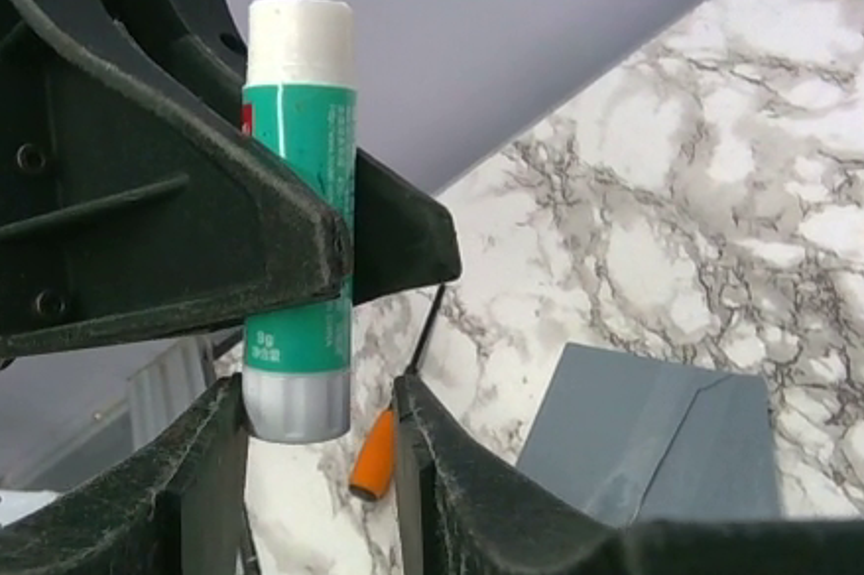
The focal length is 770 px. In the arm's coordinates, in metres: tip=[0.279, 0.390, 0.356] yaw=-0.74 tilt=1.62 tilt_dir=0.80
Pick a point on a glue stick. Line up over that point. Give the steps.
Glue stick: at (300, 58)
Spot straight below the gripper: (318, 392)
Offset right in the picture ≈ 0.029 m (measured in the arm's xy plane; from this camera angle, the point appears left of the landing spot)
Offset up in the picture ≈ 0.022 m
Picture right, in the arm's axes = (cos(yaw), sin(yaw)) = (cos(-0.74), sin(-0.74)) = (0.738, -0.674)
Picture up, in the arm's axes = (-sin(yaw), cos(yaw)) = (0.674, 0.738)
Move = offset right × picture right + offset up × picture up = 0.029 × (0.738, -0.674) + 0.022 × (0.674, 0.738) = (0.036, -0.003) m
Target = tip + move = (0.279, 0.390) + (0.036, -0.003) = (0.315, 0.387) m
Length of the move = √(0.036² + (-0.003)²) = 0.036 m
Lined up before moving (within 0.02 m)? 0.036 ≥ 0.02, so no
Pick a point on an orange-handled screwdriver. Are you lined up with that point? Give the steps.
Orange-handled screwdriver: at (374, 463)
Spot straight below the gripper: (318, 392)
Offset right in the picture ≈ -0.160 m (measured in the arm's xy plane; from this camera angle, the point appears right of the landing spot)
Offset up in the picture ≈ 0.197 m (measured in the arm's xy plane; from this camera angle, the point appears below the landing spot)
Picture right, in the arm's axes = (cos(yaw), sin(yaw)) = (cos(-0.74), sin(-0.74)) = (0.738, -0.674)
Picture up, in the arm's axes = (-sin(yaw), cos(yaw)) = (0.674, 0.738)
Move = offset right × picture right + offset up × picture up = -0.160 × (0.738, -0.674) + 0.197 × (0.674, 0.738) = (0.015, 0.253) m
Target = tip + move = (0.279, 0.390) + (0.015, 0.253) = (0.294, 0.643) m
Length of the move = √(0.015² + 0.253²) = 0.253 m
Lined up (within 0.02 m)? 0.253 ≥ 0.02, so no
